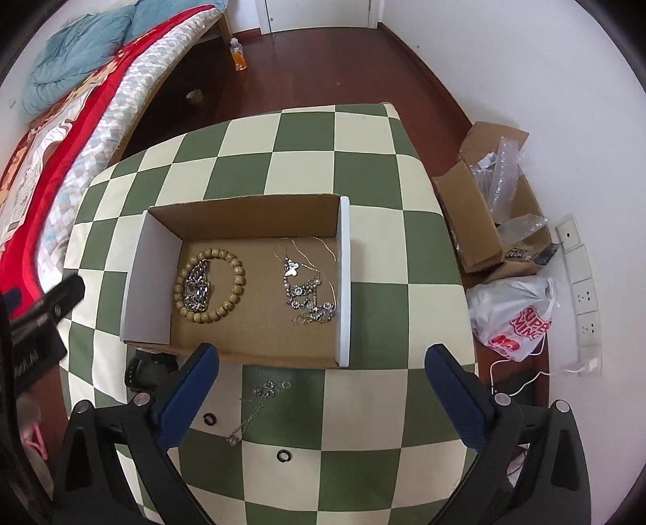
**Question:** What depth would a depth sensor at the camera report for the spot at <472, 219> in centimetres? No need to be exact. Don't use digits.
**Answer:** Fifty-seven centimetres.

**Question:** Am I right that the spot at <526, 278> is closer to the camera than the spot at <219, 440>, or not? Return a boolean.
**Answer:** False

**Question:** Work out how far the spot at <187, 449> is from the camera's viewpoint. Use centimetres. No need to be exact. Don't use digits.
**Answer:** Nineteen centimetres.

**Question:** What's the camera's distance to the spot at <320, 230> in centimetres? No need to be exact. Don't use digits.
**Answer:** Twenty-three centimetres.

**Question:** Using depth, how far is the spot at <320, 230> from the spot at <356, 263> in centimetres? No need to be exact. Don't use digits.
**Answer:** Five centimetres.

**Question:** What's the distance to the spot at <412, 188> from the camera position in centimetres? No need to be exact. Don't use digits.
**Answer:** Twenty-six centimetres.

**Question:** Looking at this photo, what's the depth of the spot at <356, 263> in centimetres? No need to be exact. Don't use digits.
**Answer:** Twenty-four centimetres.

**Question:** Measure the spot at <412, 188> to the spot at <526, 278>, straight line. Use centimetres. No need to be exact. Don't use digits.
**Answer:** Fifty-one centimetres.

